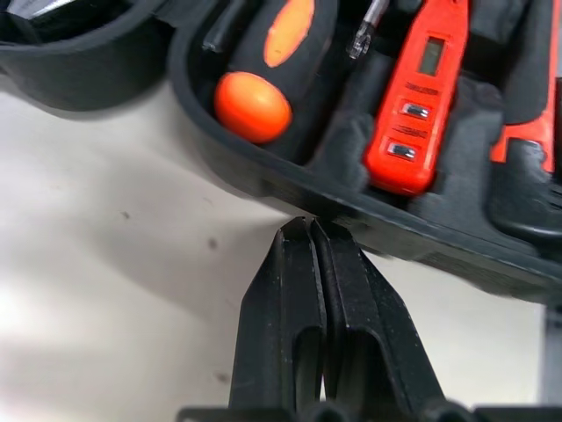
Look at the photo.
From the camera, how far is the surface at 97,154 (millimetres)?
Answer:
104 mm.
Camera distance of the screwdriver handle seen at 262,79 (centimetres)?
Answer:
9.0 cm.
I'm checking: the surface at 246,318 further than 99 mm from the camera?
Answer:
No.
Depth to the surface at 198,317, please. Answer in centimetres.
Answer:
9.1 cm.
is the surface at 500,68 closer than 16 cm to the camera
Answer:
Yes.
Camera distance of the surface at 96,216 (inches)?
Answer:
3.9 in.
